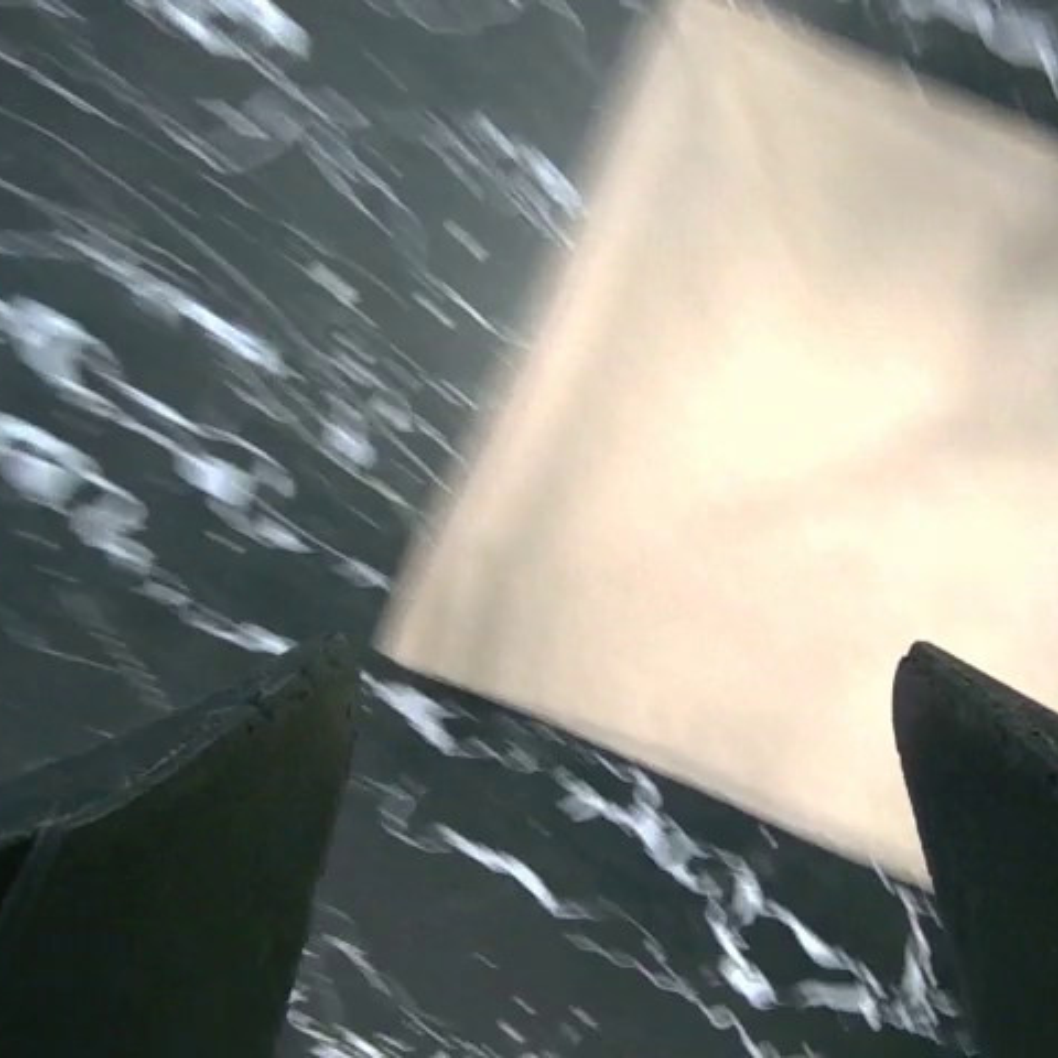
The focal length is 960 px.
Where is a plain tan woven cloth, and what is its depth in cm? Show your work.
Pixel: (878, 419)
Edges: (703, 788), (1003, 116)
Size in pixels = sqrt((1003 - 703)**2 + (788 - 116)**2) = 736 px
Real size ~ 26.9 cm
Distance from the camera = focal length * real size / size in pixels = 960 * 26.9 / 736 = 35.1 cm
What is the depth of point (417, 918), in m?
0.36
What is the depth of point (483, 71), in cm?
33.4
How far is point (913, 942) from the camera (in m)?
0.37
